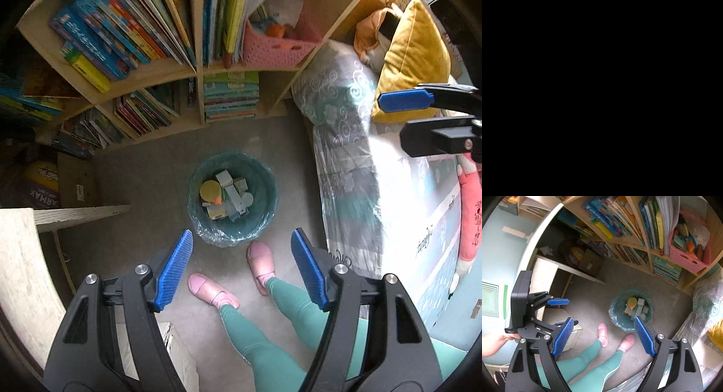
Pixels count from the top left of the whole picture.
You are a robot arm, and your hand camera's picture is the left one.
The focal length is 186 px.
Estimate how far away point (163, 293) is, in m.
0.067
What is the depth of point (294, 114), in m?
0.843
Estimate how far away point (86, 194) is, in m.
0.524
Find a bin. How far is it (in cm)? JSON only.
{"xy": [265, 186], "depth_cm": 56.1}
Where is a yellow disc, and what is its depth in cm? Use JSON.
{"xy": [210, 189], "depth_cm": 63.8}
